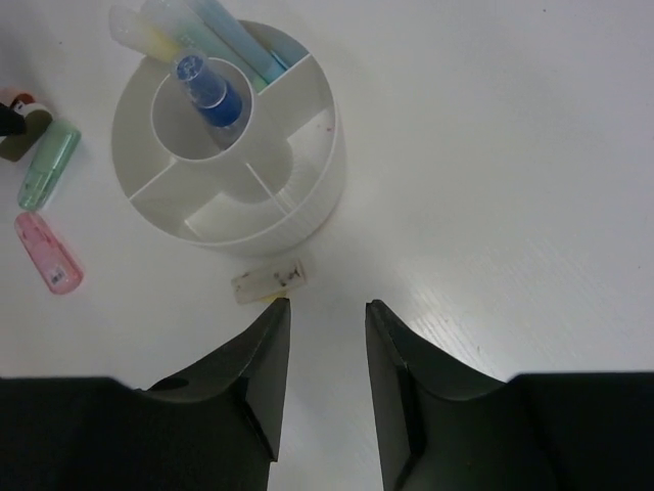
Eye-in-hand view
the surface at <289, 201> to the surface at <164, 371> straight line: 17.3 centimetres
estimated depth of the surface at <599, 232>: 29.6 centimetres
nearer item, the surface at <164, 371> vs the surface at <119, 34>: the surface at <119, 34>
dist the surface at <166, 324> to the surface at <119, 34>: 21.4 centimetres
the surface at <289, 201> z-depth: 30.9 centimetres
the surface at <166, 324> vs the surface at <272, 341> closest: the surface at <272, 341>
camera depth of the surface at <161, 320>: 33.2 centimetres
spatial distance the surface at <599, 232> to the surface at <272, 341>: 29.0 centimetres
